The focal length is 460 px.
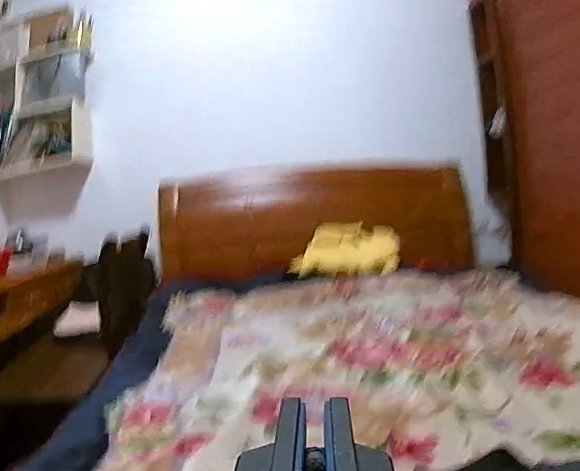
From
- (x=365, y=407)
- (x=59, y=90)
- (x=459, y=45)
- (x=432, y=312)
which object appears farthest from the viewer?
(x=459, y=45)

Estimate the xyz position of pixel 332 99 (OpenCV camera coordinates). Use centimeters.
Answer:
(18.6, -62.5, 204.0)

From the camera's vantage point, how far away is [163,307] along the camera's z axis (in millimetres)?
1560

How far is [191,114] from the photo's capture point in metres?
2.00

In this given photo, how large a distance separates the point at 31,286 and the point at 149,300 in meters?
0.45

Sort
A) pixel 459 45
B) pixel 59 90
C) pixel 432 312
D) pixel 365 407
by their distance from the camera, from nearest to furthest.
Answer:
pixel 365 407 → pixel 432 312 → pixel 59 90 → pixel 459 45

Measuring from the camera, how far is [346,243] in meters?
1.82

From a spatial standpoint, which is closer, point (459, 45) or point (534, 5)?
point (534, 5)

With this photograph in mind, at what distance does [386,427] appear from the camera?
0.69 meters

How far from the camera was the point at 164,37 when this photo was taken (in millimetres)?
1971

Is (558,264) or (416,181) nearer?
(558,264)

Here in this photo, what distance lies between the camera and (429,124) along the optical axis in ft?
6.79

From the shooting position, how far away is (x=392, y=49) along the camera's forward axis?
2.04 m

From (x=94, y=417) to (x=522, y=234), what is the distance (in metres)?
1.67

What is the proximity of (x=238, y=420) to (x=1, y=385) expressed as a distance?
89.0 centimetres

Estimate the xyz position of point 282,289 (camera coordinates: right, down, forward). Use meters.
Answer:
(-0.027, 0.195, 1.657)

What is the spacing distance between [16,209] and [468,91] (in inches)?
88.26

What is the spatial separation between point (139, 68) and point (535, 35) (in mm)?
1679

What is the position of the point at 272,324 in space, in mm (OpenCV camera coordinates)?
(-54, 265, 1360)

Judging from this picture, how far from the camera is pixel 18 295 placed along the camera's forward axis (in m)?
1.39

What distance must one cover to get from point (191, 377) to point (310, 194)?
3.753 feet

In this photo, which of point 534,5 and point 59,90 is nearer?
point 534,5

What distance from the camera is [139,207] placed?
2.00 meters
